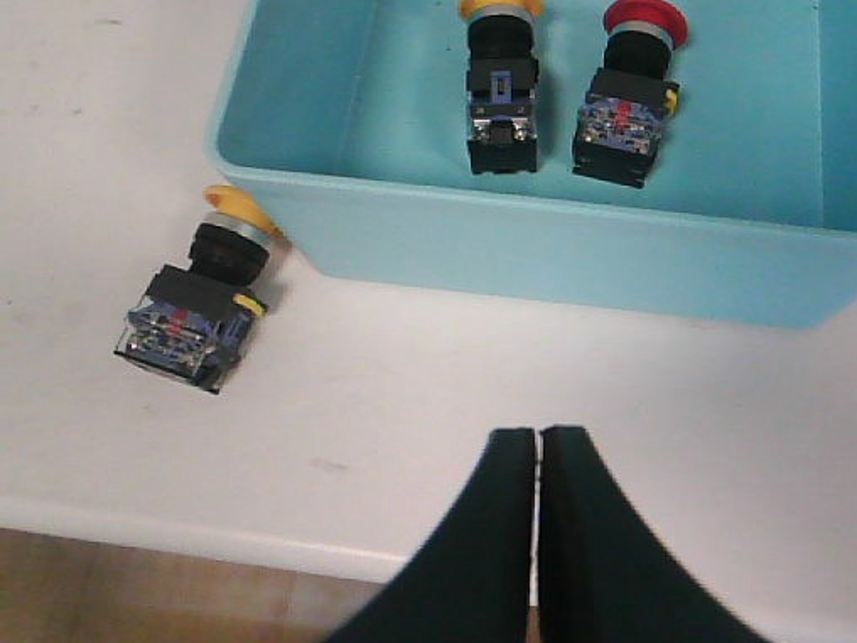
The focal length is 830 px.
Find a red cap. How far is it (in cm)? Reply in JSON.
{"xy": [635, 7], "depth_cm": 37.7}
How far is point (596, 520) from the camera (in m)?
0.087
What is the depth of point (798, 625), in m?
0.319
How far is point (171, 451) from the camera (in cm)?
33.1
